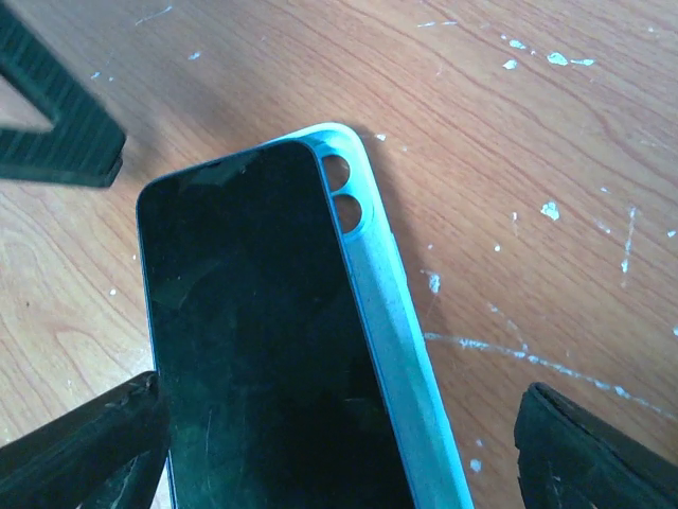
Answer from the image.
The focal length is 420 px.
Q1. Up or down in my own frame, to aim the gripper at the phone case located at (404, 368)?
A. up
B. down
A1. B

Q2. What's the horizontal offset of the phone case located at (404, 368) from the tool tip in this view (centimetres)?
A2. 2.0cm to the right

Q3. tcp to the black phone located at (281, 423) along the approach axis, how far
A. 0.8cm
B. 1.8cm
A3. B

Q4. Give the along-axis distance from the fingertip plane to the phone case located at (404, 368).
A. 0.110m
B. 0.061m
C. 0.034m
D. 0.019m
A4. C

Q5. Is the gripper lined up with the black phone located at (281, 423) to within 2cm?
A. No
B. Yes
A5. A

